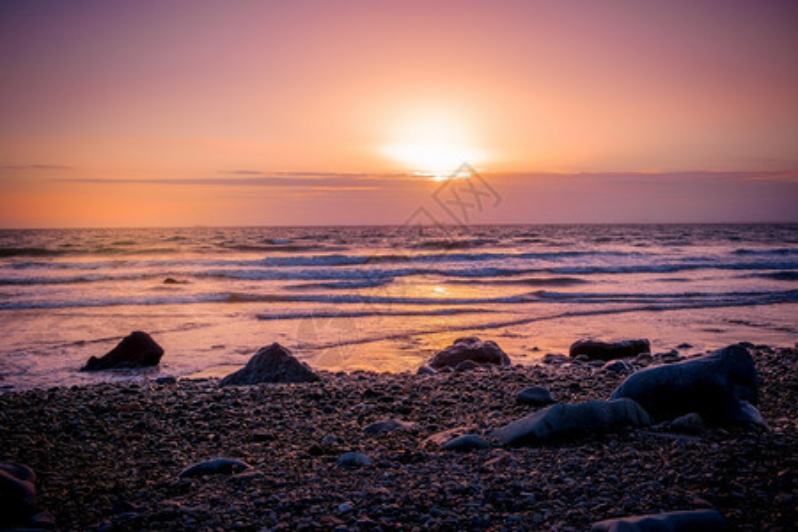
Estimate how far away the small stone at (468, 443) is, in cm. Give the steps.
Opposite edges: (440, 448), (488, 441)
Real span: about 38.7 cm
Span in the image = sqrt((488 - 440)^2 + (448 - 441)^2) = 49 px
Focal length: about 550 px
Depth = focal length * real span / span in the image = 550 * 38.7 / 49 = 434.4 cm
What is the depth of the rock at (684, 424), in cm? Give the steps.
Opposite edges: (668, 425), (704, 423)
Real span: about 29.9 cm
Span in the image = sqrt((704 - 668)^2 + (425 - 423)^2) = 36 px
Depth = focal length * real span / span in the image = 550 * 29.9 / 36 = 456.8 cm
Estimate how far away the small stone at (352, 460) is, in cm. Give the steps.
Opposite edges: (337, 460), (370, 460)
Real span: about 25.5 cm
Span in the image = 370 - 337 = 33 px
Depth = focal length * real span / span in the image = 550 * 25.5 / 33 = 425.0 cm
